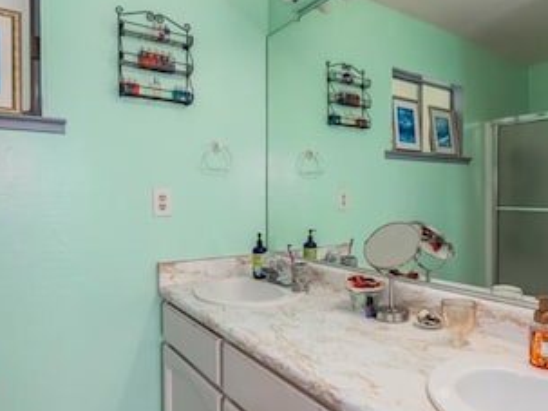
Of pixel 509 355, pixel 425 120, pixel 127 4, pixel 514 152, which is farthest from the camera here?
pixel 127 4

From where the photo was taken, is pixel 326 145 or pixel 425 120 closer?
pixel 425 120

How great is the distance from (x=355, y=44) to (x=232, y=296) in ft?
3.82

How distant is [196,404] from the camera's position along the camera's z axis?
1465 millimetres

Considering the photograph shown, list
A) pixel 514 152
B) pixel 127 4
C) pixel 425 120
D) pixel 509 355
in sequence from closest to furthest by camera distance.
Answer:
pixel 509 355
pixel 514 152
pixel 425 120
pixel 127 4

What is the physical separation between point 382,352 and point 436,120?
780 mm

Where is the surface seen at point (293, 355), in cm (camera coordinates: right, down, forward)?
(5, 36, 99)

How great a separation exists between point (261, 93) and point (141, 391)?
1424 millimetres

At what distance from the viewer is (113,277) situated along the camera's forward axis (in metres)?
1.69

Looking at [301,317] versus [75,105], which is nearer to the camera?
[301,317]

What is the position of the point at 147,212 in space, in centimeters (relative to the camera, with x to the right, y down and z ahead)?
(-51, 3, 176)

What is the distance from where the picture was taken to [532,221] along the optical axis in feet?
3.67

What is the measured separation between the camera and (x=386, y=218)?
152 centimetres

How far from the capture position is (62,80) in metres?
1.59

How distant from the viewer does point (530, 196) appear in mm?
1135

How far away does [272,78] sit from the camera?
2033 millimetres

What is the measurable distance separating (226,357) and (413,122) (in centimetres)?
99

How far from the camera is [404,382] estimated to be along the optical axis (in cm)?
83

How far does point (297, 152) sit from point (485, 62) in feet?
2.97

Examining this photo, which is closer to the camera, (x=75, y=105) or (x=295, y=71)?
(x=75, y=105)

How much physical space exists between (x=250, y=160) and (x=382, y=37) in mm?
808

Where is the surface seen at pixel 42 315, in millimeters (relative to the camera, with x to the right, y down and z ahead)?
(-824, 399, 1568)

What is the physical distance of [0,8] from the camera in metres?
1.53
